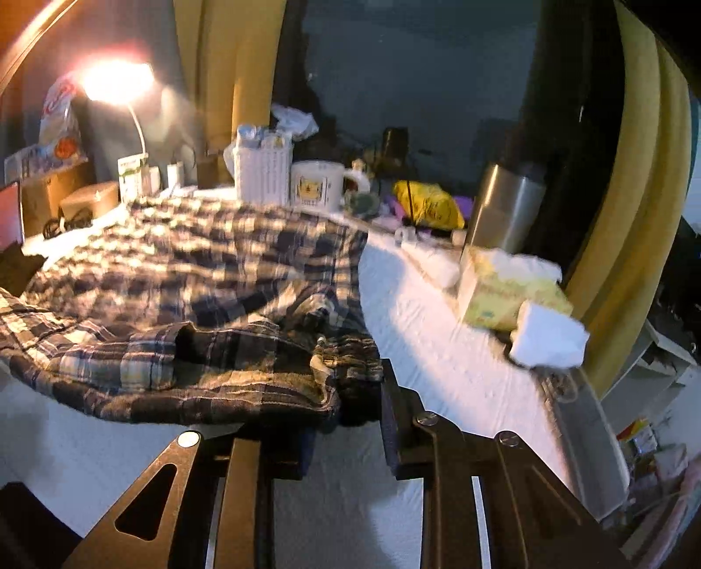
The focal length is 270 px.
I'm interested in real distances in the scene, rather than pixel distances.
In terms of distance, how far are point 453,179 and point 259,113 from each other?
0.482 m

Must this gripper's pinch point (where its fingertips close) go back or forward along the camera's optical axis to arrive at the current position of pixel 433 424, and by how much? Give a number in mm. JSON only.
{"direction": "back", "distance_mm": 55}

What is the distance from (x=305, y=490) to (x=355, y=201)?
404 mm

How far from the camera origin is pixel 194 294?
21.4cm

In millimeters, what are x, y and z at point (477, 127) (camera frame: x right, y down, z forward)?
(331, -435, 523)

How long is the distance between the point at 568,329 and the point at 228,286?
332 mm

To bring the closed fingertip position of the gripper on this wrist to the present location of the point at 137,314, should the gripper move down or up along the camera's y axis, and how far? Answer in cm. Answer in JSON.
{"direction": "up", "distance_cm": 2.2}

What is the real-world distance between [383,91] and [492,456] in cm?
63.3

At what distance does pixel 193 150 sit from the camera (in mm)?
419

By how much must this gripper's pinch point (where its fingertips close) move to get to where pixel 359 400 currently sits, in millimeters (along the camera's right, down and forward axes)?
(4, 5, -24)

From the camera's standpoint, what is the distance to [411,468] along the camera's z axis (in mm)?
64

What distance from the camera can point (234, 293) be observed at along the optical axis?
21.8 cm

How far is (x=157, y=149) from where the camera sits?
1.326 ft

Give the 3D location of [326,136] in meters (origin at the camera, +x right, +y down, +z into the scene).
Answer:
(-0.044, -0.342, 0.495)

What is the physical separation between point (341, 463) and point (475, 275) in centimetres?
19.9

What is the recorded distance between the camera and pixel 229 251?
278mm

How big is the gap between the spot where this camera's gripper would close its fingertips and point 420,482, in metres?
0.088

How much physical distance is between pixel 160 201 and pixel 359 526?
55.2 cm

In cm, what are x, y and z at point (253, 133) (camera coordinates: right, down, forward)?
(-15.1, -26.7, 35.7)

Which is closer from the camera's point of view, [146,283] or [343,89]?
[146,283]

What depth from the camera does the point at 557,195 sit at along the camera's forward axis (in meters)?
0.577

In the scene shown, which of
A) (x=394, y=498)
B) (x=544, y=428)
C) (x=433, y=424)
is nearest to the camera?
(x=433, y=424)

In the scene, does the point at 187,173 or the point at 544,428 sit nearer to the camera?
the point at 544,428

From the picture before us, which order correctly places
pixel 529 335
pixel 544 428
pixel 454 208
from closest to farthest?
pixel 544 428 < pixel 529 335 < pixel 454 208

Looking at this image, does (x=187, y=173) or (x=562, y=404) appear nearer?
(x=562, y=404)

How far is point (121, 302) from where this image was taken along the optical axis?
0.200 metres

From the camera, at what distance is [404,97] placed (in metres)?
0.466
